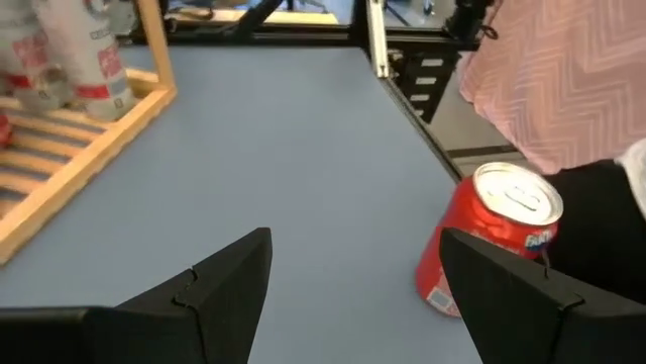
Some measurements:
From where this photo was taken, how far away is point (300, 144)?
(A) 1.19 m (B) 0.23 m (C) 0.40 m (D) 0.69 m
(C)
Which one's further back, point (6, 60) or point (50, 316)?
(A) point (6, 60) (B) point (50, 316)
(A)
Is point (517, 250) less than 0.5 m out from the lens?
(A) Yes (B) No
(A)
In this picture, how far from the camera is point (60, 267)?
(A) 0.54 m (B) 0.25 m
(B)
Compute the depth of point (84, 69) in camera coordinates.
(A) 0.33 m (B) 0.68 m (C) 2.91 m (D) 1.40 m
(A)
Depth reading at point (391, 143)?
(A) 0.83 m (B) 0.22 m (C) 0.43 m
(C)
